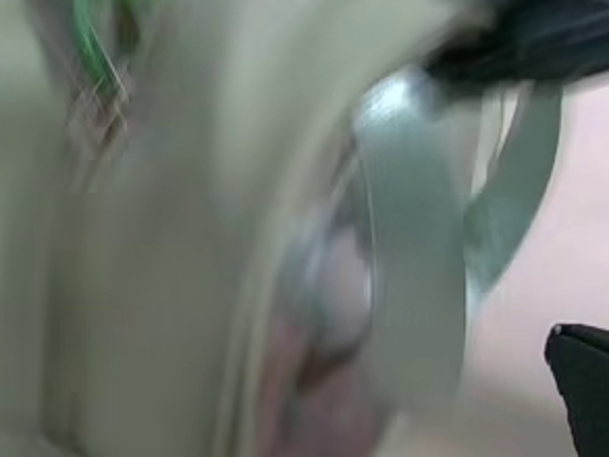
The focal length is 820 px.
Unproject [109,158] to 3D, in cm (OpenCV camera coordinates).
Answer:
(-3.4, -1.2, 14.1)

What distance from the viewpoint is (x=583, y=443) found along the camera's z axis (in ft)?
0.33

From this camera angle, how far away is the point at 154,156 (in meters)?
0.14

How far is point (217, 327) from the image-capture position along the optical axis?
5.06 inches

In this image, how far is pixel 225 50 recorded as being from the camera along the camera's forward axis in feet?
0.44

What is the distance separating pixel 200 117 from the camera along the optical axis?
0.13 metres

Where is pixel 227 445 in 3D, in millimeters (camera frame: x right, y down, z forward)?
(-13, 37, 136)

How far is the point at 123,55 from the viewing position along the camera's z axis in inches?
5.96

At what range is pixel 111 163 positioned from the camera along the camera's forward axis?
0.461 ft

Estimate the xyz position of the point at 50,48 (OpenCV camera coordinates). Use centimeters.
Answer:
(-4.9, -3.5, 15.7)

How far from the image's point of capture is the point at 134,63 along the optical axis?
14.7 cm

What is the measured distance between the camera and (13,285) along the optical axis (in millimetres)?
151
